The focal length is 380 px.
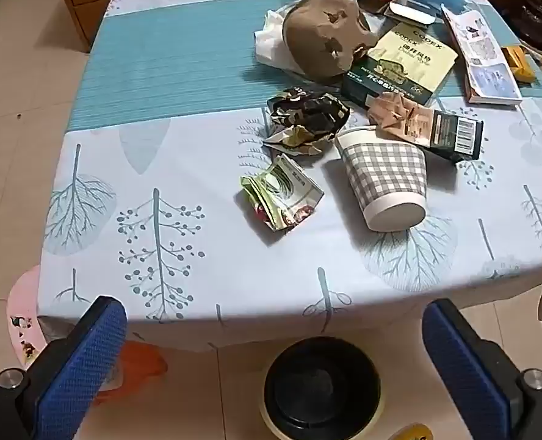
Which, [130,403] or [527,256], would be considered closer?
[527,256]

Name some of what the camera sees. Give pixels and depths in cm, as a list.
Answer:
- yellow-green box (401,66): 37.6 cm
- black-lined bin (321,392): 84.7 cm
- leaflet (483,50): 41.4 cm
- torn dark box (432,127): 31.5 cm
- pale blue tree-print cloth (176,234): 32.9 cm
- brown crushed bag (328,32): 33.4 cm

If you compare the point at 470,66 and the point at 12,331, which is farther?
the point at 12,331

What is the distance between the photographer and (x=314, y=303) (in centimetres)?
30.3

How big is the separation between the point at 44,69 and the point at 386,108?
162.5 cm

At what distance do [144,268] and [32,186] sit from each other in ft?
3.535

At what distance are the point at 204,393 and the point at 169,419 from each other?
0.389ft

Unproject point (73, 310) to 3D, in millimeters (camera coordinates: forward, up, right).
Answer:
(299, -84, -177)

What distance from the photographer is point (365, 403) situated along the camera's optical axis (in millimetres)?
697

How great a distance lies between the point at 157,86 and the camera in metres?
0.404

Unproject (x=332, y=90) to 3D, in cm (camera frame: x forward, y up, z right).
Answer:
(39.8, 14.3, 6.8)

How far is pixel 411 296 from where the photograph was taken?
308 mm

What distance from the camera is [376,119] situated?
320 mm

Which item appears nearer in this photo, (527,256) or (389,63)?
(527,256)

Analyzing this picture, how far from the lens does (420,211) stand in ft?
0.955

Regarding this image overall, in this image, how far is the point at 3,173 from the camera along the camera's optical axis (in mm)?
1133

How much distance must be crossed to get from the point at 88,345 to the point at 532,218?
0.405 meters

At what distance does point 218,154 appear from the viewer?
364 millimetres
